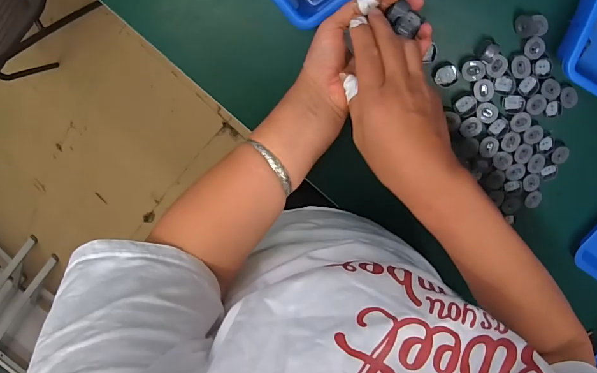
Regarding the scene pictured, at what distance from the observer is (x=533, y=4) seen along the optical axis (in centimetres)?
35.9

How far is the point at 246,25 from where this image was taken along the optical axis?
15.84 inches

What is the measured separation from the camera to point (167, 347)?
212 mm

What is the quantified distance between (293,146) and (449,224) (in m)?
0.15

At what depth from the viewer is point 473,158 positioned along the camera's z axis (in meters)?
0.46

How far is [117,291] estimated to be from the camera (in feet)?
0.82

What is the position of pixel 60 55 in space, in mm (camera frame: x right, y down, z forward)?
(-952, -506, 1292)

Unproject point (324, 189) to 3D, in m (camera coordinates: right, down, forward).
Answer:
(0.041, 0.004, 0.607)

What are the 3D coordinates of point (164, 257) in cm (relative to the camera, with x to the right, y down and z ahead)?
(-10.7, 5.6, 29.8)

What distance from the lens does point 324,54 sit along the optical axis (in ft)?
1.14

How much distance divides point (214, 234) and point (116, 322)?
12.4cm

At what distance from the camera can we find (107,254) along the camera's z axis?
0.29 metres

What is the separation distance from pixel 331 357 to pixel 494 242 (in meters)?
0.17

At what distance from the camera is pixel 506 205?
0.48 m

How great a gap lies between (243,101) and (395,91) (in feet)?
0.75

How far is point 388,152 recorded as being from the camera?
29.3cm

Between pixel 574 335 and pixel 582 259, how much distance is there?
1.028ft

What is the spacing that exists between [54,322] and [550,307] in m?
0.39
